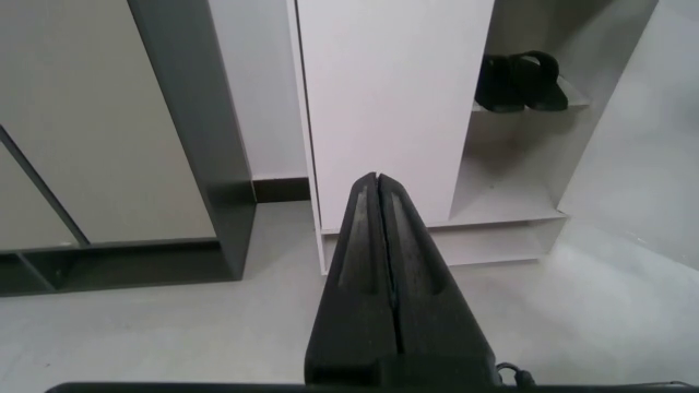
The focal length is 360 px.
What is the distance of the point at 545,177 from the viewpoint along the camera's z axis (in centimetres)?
74.9

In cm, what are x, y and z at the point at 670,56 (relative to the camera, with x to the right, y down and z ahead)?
(43.3, -19.4, 47.9)

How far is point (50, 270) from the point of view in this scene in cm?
74.5

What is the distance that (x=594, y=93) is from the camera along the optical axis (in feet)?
1.93

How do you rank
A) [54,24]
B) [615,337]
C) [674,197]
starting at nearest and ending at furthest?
[54,24]
[674,197]
[615,337]

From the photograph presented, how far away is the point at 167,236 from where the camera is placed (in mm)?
670

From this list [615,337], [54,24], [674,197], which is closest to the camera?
[54,24]

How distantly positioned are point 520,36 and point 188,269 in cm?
84.5

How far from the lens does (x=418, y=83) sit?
505 mm

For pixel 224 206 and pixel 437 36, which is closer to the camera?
pixel 437 36

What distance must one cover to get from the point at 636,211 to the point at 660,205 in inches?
1.34

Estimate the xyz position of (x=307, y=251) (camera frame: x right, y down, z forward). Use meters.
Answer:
(-0.091, 0.117, 0.835)

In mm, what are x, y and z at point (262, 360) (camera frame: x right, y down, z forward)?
(-154, 294, 661)

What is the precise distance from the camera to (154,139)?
53.4 centimetres

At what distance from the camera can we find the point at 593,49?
593 millimetres

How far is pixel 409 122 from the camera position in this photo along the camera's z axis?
21.45 inches

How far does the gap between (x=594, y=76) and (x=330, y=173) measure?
0.46 m

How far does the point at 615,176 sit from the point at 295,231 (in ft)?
2.12

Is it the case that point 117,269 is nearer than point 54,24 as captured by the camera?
No

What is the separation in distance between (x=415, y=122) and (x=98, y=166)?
1.625ft

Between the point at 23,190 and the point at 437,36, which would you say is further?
the point at 23,190

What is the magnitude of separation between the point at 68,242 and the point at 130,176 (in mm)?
227

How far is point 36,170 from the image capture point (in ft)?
1.85
